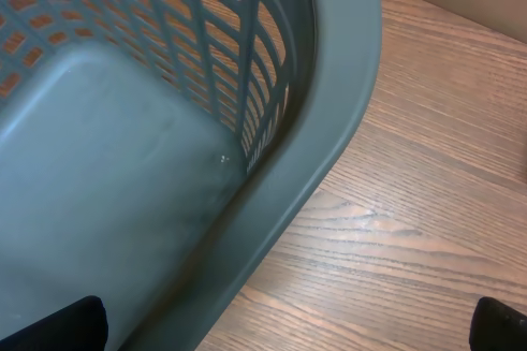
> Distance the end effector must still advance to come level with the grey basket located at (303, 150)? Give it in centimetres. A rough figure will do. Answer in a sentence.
The axial distance from the jaws to the grey basket located at (303, 150) is 1 cm.
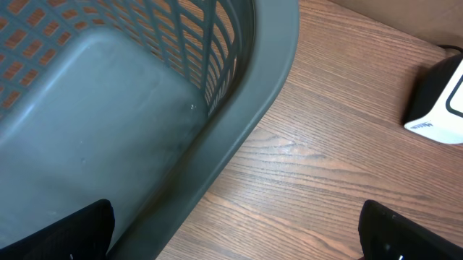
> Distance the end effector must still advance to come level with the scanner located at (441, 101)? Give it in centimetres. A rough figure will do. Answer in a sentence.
The axial distance from the jaws to the scanner located at (441, 101) is 25 cm.
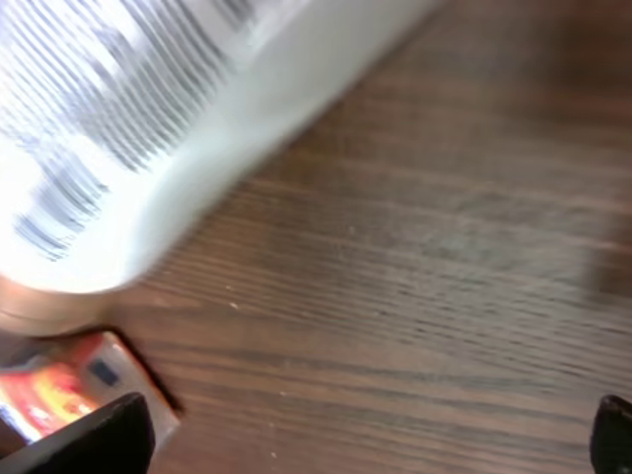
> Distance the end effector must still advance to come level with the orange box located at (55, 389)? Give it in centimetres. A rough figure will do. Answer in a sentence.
The axial distance from the jaws to the orange box located at (55, 389) is 6 cm.
